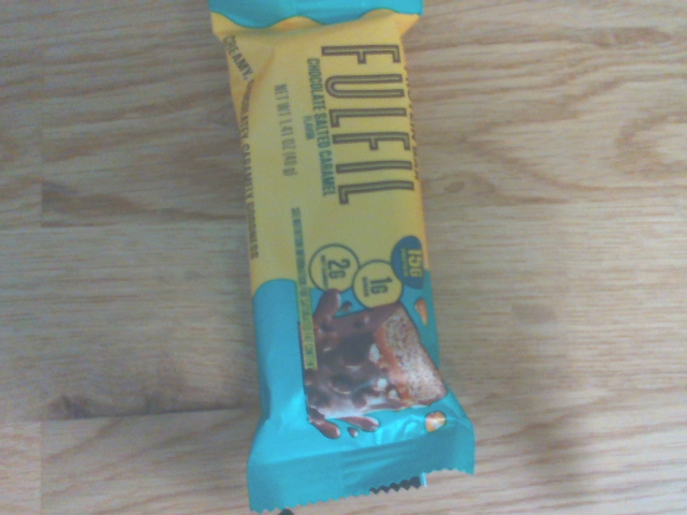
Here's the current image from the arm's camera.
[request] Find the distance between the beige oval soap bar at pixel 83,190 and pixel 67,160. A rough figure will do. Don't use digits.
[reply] Not in the image.
[request] Say the depth of pixel 607,306. A rough figure will do. Don't use digits.
[reply] One hundred seventy-six millimetres.
[request] Tell me the distance between the protein bar at pixel 338,268 and pixel 11,258. A rough figure will do. Don't use digits.
[reply] Eighty-nine millimetres.
[request] Between pixel 575,91 and pixel 96,161, what's the distance? A rough figure will do. Don't use digits.
[reply] One hundred thirty-five millimetres.
